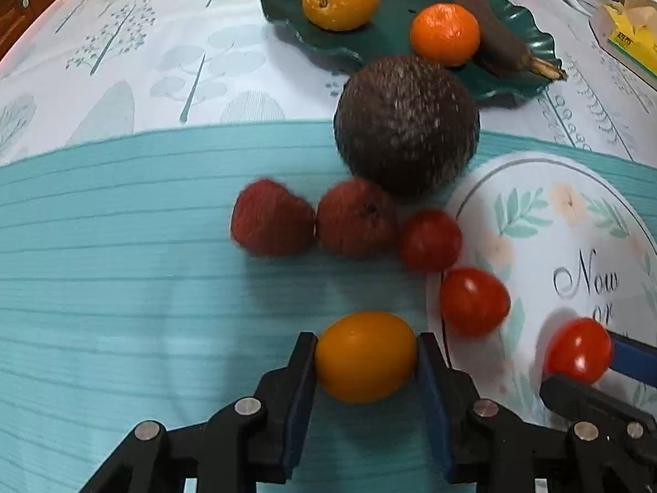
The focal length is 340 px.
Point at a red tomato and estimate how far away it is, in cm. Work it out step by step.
Location: (475, 301)
Opposite edges: (457, 332), (487, 272)
Apparent size = sqrt((487 - 457)^2 + (332 - 272)^2) = 67 px
True size: about 2.6 cm
Depth = focal length * true size / apparent size = 340 * 2.6 / 67 = 13.2 cm
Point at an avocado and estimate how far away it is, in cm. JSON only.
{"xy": [407, 121], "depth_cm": 11.3}
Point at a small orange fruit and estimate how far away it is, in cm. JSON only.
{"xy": [444, 33], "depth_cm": 16.9}
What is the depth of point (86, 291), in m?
0.119
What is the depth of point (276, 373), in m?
0.092
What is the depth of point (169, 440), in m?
0.064
